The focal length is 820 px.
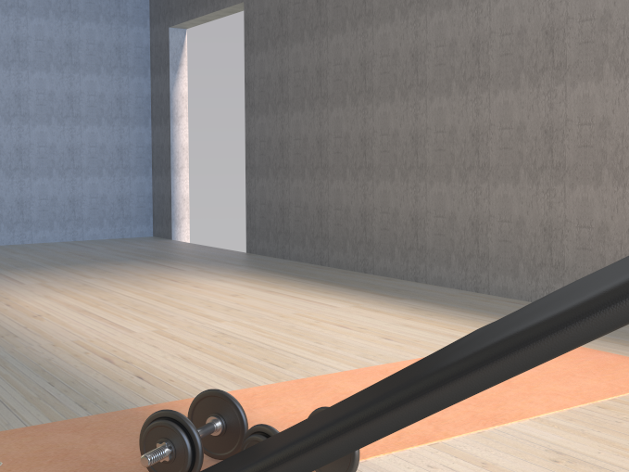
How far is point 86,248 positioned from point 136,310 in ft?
10.5

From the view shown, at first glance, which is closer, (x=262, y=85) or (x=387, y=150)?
(x=387, y=150)

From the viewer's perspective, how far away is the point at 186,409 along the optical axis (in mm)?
2472

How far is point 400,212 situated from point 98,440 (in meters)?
3.29

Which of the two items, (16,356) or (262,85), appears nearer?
(16,356)

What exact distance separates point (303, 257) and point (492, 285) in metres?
1.84

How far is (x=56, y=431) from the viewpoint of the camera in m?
2.26

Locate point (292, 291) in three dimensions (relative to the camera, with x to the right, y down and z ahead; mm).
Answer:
(-130, 319, 4746)

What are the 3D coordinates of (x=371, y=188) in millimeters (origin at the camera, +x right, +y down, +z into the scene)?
(375, -311, 5416)

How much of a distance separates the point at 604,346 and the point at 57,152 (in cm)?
577

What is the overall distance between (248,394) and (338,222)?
3.18 metres

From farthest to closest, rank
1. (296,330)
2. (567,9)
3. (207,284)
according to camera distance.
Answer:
(207,284), (567,9), (296,330)

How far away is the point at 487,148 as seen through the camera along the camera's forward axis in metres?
4.58

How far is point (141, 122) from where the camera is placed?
26.8 feet

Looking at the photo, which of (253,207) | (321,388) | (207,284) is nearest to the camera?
(321,388)

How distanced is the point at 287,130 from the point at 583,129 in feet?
8.60

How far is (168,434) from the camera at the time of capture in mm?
1842

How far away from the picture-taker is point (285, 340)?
3.44 meters

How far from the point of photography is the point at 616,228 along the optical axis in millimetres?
3957

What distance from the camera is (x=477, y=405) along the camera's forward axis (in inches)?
99.8

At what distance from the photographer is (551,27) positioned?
4181mm

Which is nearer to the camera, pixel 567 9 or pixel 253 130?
pixel 567 9

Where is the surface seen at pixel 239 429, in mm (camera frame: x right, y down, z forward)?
(-183, 469, 2006)
